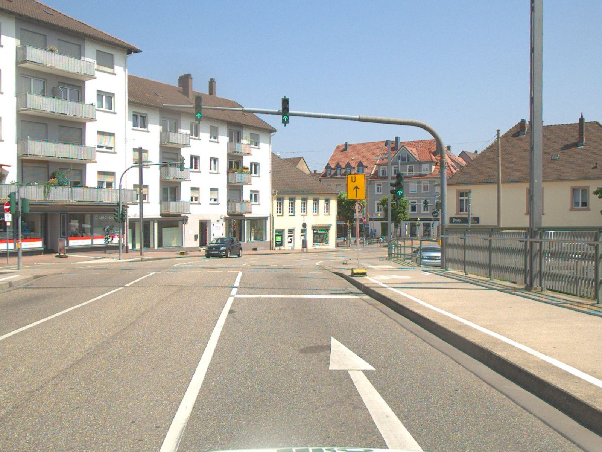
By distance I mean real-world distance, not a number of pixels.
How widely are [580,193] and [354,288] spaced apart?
41748 millimetres

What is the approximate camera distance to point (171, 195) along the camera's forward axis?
53.4 meters

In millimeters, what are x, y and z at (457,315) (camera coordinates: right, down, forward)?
(2496, 1361, 9735)

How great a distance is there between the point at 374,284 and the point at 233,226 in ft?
137

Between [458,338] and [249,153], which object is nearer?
[458,338]

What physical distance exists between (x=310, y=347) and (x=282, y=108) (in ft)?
48.6

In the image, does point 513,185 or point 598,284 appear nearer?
point 598,284

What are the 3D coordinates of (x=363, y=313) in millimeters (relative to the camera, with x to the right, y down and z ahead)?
(1139, 1536, 11151)

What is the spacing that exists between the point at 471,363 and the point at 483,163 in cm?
5314

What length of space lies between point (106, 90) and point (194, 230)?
15.2m

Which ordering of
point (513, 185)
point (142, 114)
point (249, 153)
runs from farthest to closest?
point (249, 153) > point (513, 185) > point (142, 114)

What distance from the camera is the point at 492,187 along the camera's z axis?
55.2 meters

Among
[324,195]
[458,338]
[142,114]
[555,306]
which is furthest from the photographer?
[324,195]

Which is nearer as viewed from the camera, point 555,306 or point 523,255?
point 555,306

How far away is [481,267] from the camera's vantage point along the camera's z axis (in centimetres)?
1639

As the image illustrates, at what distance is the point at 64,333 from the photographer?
8938 millimetres

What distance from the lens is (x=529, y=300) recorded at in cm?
1140

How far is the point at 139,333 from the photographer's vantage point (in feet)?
29.0

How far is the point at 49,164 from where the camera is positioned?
135 ft

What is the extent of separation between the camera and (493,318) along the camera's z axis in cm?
938

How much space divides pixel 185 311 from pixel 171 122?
44097 mm

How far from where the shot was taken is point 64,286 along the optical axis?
16.8m

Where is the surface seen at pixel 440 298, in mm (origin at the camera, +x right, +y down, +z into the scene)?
(2726, 1350, 11885)
